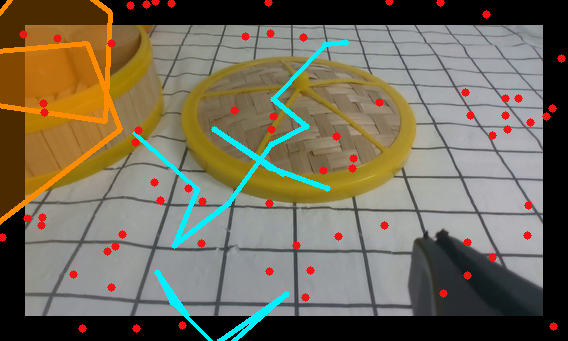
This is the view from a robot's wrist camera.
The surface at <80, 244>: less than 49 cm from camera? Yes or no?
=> Yes.
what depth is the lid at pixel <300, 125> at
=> Around 31.2 cm.
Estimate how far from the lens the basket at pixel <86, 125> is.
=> Looks like 28.0 cm.
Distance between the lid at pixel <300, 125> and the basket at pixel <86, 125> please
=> It comes to 16.7 cm.
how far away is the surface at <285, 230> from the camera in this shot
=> Close to 26.9 cm.
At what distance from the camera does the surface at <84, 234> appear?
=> 25.9 cm.
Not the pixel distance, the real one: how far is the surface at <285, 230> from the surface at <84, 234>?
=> My estimate is 14.2 cm.
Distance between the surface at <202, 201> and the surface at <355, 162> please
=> About 12.5 cm apart.
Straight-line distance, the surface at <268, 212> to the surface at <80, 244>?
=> The distance is about 13.1 cm.
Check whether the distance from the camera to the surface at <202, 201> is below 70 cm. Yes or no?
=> Yes.
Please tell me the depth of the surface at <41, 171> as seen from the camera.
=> The surface at <41, 171> sits about 28.0 cm away.
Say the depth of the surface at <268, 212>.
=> Somewhere near 28.0 cm.
